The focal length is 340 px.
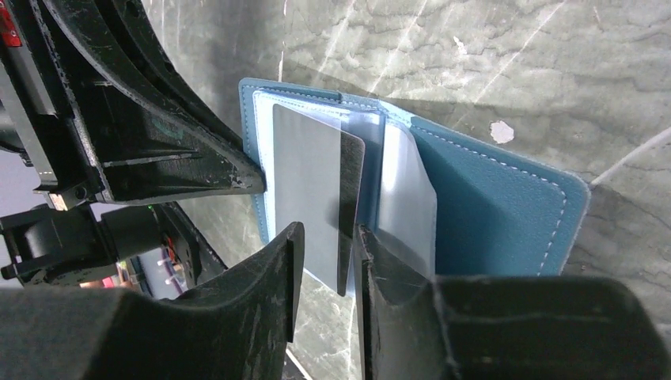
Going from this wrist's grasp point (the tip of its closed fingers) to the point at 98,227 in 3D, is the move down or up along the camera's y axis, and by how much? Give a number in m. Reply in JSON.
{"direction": "down", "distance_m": 0.025}

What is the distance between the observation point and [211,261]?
35.9cm

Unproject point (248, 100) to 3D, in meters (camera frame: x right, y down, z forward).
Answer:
(-0.045, -0.042, 0.166)

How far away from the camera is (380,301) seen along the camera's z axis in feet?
0.215

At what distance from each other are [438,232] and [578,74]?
64 millimetres

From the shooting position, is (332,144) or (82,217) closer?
(332,144)

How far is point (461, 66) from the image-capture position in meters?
0.109

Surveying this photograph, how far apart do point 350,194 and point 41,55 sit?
5.70 inches

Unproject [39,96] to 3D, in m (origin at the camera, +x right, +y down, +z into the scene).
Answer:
(-0.136, -0.041, 0.152)

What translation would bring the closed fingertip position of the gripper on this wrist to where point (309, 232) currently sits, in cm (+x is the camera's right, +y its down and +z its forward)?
(-1.0, 0.3, 2.3)

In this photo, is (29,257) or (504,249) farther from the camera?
(29,257)

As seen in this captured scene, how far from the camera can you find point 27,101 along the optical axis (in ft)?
0.500

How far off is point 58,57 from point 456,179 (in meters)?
0.174

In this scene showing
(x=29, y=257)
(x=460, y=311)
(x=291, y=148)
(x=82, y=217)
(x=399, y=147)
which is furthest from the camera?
(x=82, y=217)

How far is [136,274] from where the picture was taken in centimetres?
71.5

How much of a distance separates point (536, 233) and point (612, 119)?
3.5 cm

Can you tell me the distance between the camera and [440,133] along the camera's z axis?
11.1 cm

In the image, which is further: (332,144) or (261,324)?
(332,144)

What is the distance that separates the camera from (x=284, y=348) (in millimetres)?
108

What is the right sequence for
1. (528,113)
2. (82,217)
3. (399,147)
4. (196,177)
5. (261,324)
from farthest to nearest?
(82,217) > (196,177) > (399,147) > (528,113) > (261,324)

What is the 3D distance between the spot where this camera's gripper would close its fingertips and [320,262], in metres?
0.031

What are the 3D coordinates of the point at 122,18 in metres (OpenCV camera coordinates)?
(-0.108, -0.083, 0.167)

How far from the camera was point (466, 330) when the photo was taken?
0.032m

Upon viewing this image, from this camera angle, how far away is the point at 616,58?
0.081 meters

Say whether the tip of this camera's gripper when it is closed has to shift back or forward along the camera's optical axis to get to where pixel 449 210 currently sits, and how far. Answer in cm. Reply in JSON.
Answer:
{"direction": "back", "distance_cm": 3.1}

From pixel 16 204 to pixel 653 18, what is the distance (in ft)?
2.558
